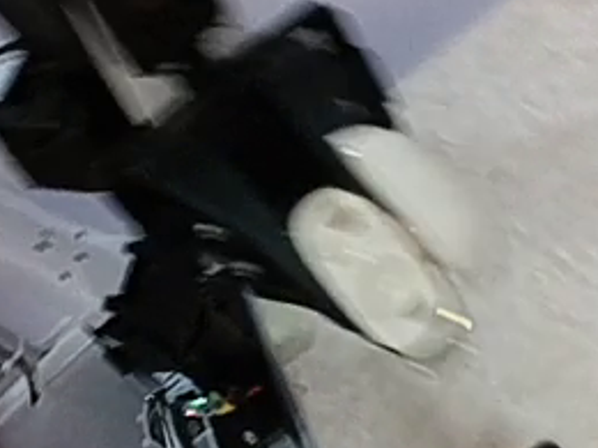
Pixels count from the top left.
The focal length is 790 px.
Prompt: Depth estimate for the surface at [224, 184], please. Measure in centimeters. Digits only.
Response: 23.3

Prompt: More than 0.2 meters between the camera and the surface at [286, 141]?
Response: yes

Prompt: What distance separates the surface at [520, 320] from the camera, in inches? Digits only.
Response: 21.0

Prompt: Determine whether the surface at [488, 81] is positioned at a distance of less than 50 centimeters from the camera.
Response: no

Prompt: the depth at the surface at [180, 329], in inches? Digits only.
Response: 23.3

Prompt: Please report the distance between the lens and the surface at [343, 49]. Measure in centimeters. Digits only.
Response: 27.2

